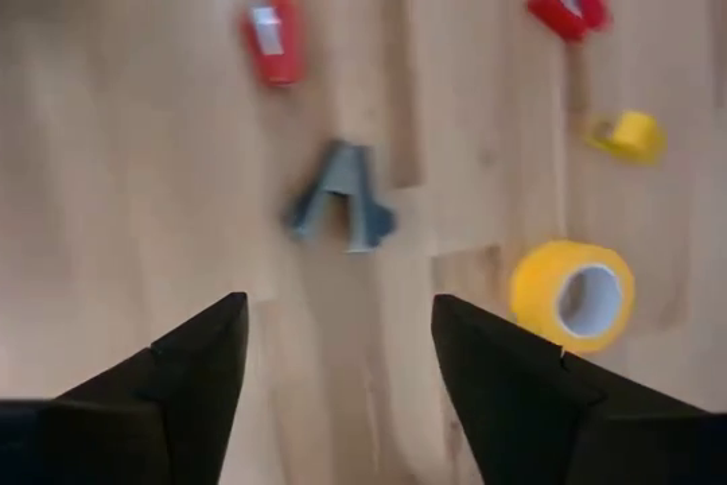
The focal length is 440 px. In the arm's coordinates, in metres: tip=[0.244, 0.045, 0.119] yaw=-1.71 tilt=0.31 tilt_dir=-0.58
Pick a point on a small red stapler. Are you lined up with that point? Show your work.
Small red stapler: at (276, 42)
Going straight down, the gripper lands at: (293, 268)
Error right in the image ≈ -0.009 m
Error up in the image ≈ 0.107 m
Image right, in the arm's axes = (cos(yaw), sin(yaw)) = (cos(-1.71), sin(-1.71)) = (-0.139, -0.990)
Image up, in the arm's axes = (-sin(yaw), cos(yaw)) = (0.990, -0.139)
Move = error right * image right + error up * image up = -0.009 * (-0.139, -0.990) + 0.107 * (0.990, -0.139) = (0.107, -0.006) m
New position = tip + move = (0.244, 0.045) + (0.107, -0.006) = (0.351, 0.039) m
Distance to move = sqrt(0.107^2 + (-0.006)^2) = 0.107 m
Lined up (within 0.02 m)? 0.107 >= 0.02, so no
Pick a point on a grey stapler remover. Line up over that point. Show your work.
Grey stapler remover: at (343, 171)
Going straight down, the gripper lands at: (293, 268)
Error right in the image ≈ 0.024 m
Error up in the image ≈ 0.049 m
Image right, in the arm's axes = (cos(yaw), sin(yaw)) = (cos(-1.71), sin(-1.71)) = (-0.139, -0.990)
Image up, in the arm's axes = (-sin(yaw), cos(yaw)) = (0.990, -0.139)
Move = error right * image right + error up * image up = 0.024 * (-0.139, -0.990) + 0.049 * (0.990, -0.139) = (0.045, -0.031) m
New position = tip + move = (0.244, 0.045) + (0.045, -0.031) = (0.289, 0.014) m
Distance to move = sqrt(0.045^2 + (-0.031)^2) = 0.055 m
Lined up to begin with (within 0.02 m)? 0.055 >= 0.02, so no
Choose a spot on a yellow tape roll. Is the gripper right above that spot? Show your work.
Yellow tape roll: at (571, 295)
Going straight down, the gripper lands at: (293, 268)
Error right in the image ≈ 0.160 m
Error up in the image ≈ -0.019 m
Image right, in the arm's axes = (cos(yaw), sin(yaw)) = (cos(-1.71), sin(-1.71)) = (-0.139, -0.990)
Image up, in the arm's axes = (-sin(yaw), cos(yaw)) = (0.990, -0.139)
Move = error right * image right + error up * image up = 0.160 * (-0.139, -0.990) + (-0.019) * (0.990, -0.139) = (-0.041, -0.156) m
New position = tip + move = (0.244, 0.045) + (-0.041, -0.156) = (0.203, -0.111) m
Distance to move = sqrt((-0.041)^2 + (-0.156)^2) = 0.161 m
Lined up (within 0.02 m)? 0.161 >= 0.02, so no
